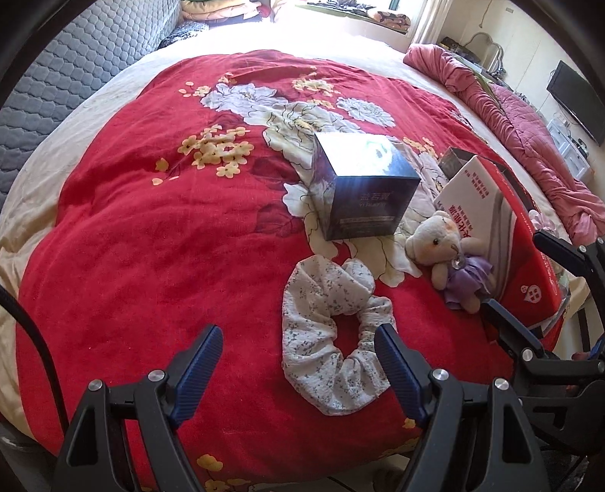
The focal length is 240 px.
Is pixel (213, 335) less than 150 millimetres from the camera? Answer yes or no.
yes
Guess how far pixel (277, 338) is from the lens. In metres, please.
Pixel (277, 338) sits about 0.151 metres away.
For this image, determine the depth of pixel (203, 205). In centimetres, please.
I'd say 19.1 centimetres.
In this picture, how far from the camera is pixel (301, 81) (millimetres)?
Pixel (301, 81) sits about 387 millimetres away.
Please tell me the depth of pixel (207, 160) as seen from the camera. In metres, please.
About 0.229 metres from the camera.
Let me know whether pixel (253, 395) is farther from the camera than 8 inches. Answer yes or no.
no
